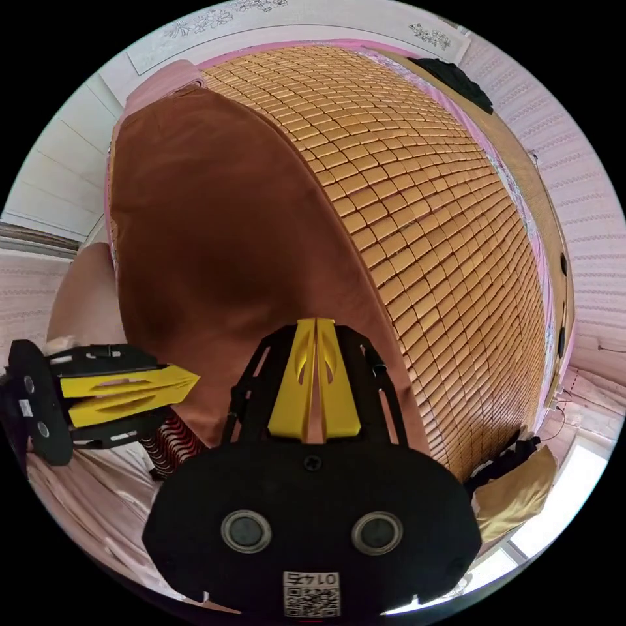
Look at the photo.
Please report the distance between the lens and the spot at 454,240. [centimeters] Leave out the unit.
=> 23.9
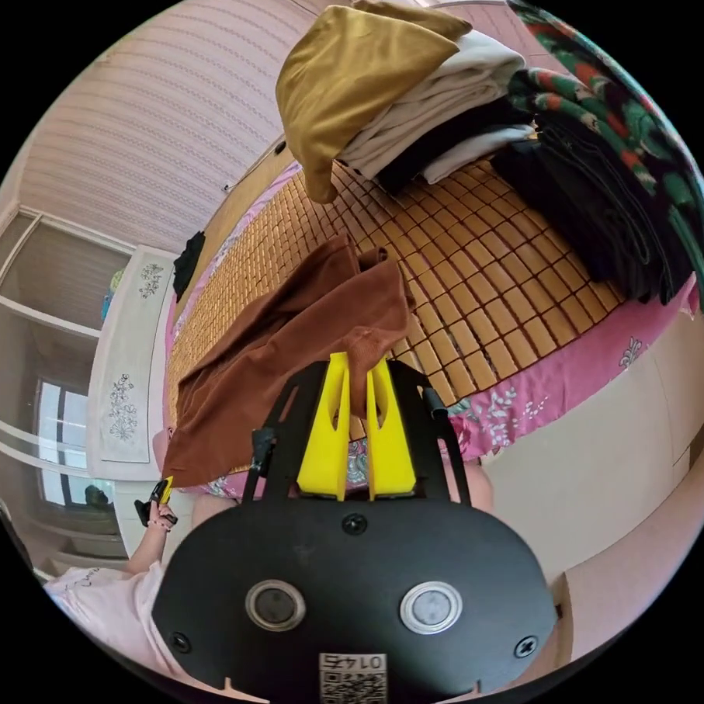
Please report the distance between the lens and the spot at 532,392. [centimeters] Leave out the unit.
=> 19.3
